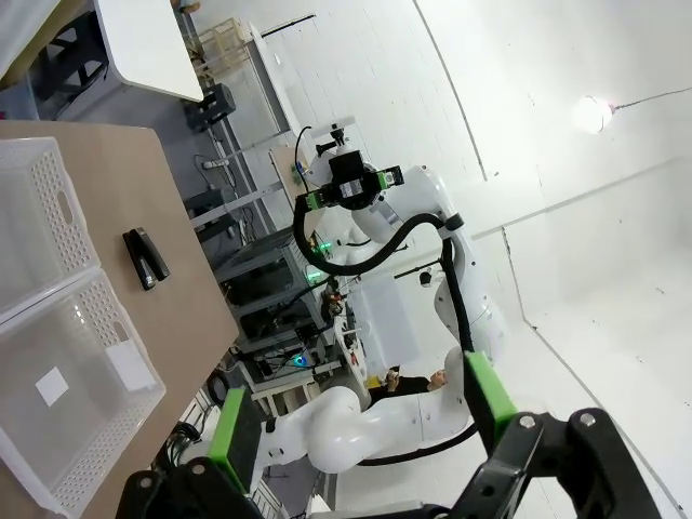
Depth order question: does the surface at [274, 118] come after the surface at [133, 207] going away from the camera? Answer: yep
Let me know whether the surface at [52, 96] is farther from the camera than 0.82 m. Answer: yep
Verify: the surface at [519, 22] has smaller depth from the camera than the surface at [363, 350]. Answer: nope
